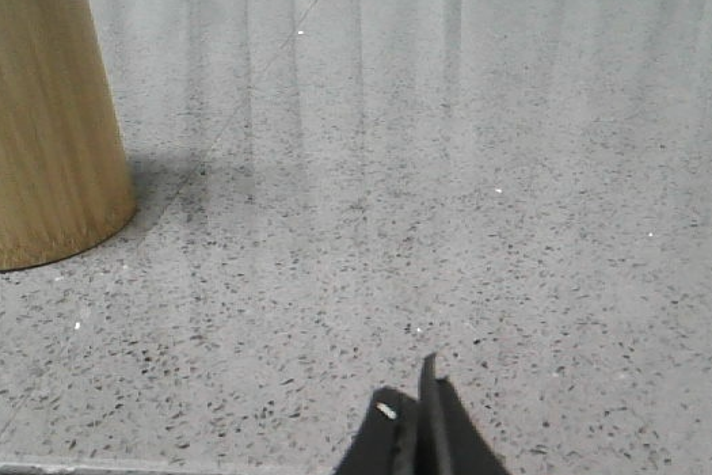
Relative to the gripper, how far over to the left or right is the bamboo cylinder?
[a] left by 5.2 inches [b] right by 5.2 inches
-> [a] left by 5.2 inches
